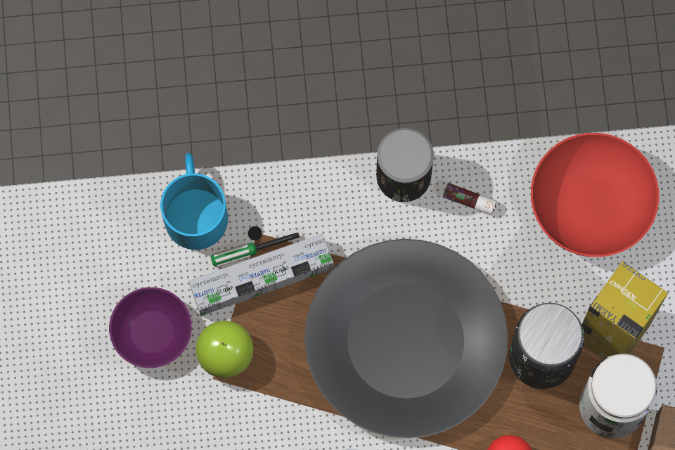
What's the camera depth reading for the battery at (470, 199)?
3.40m.
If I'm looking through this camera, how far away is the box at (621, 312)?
3.17m.
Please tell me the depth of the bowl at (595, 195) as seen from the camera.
3.41m.
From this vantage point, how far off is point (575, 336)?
3.22m.
